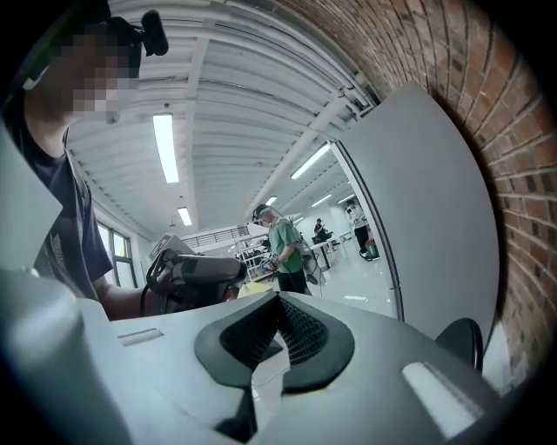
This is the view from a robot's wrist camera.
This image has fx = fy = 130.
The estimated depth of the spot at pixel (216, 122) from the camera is 147 centimeters.
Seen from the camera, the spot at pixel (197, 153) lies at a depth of 183 centimeters.
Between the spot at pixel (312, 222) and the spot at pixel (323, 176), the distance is 160 centimeters.
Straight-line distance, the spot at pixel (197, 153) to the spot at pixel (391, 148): 248 centimeters.
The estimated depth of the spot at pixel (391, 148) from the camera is 41 centimeters.
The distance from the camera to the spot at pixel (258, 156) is 251 centimeters.
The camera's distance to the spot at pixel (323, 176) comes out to 413 centimeters.
